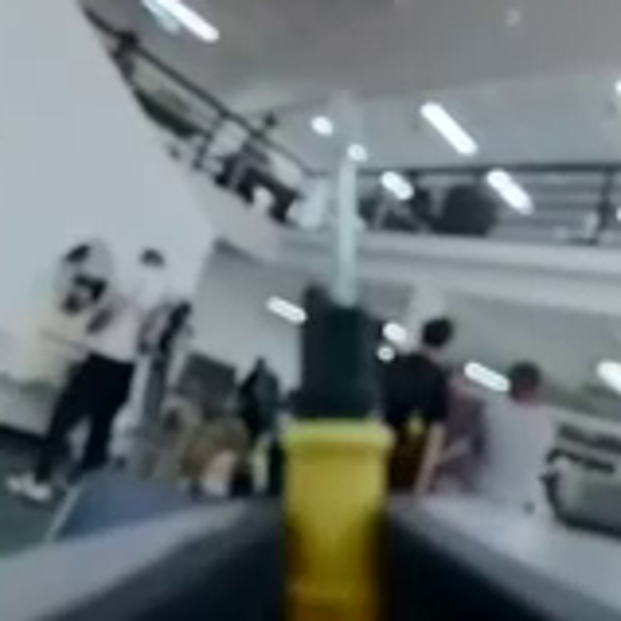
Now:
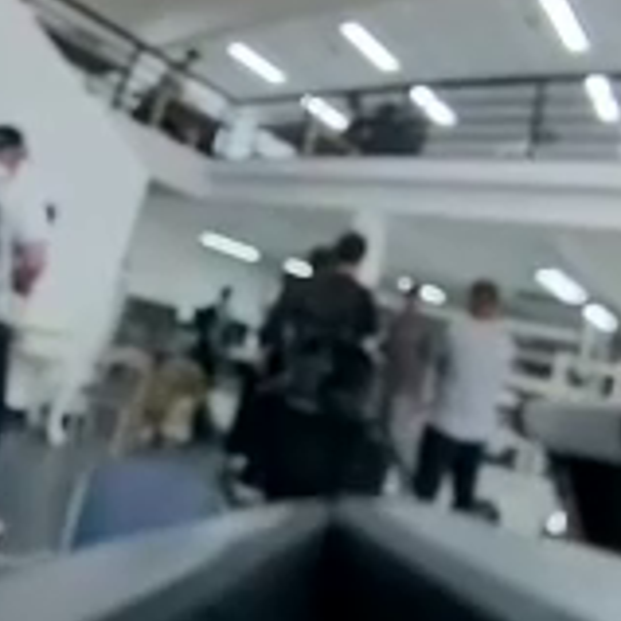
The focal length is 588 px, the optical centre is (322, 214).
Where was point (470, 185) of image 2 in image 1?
[534, 269]
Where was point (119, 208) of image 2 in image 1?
[184, 262]
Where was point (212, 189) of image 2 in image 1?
[281, 255]
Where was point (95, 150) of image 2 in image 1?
[165, 203]
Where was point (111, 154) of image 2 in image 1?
[180, 209]
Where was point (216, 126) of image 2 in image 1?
[291, 196]
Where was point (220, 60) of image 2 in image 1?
[302, 132]
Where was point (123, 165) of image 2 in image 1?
[191, 222]
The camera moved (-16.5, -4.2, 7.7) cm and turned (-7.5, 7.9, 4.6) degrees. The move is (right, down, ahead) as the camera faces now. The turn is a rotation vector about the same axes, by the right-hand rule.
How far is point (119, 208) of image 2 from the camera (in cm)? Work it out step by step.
Match in image 1: (184, 262)
Lens distortion: too large to triangulate
Depth by eye ≈ 420.8 cm
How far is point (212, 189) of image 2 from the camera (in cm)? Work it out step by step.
Match in image 1: (281, 255)
Lens distortion: small
Without the rotation = (281, 255) rotated by (7.5, -7.9, -4.6) degrees = (199, 184)
Parallax in x = 199 - 212 = -13 px
Pixels from centre = 199 - 322 = -123 px
Depth = (focal length · move right - pixels from centre · move ahead) / parallax = (588 · (-16.5) - (-123) · 7.7) / (-13) = (-9702 - (-947.1)) / (-13) = -8754.9 / (-13) = 673.5 cm
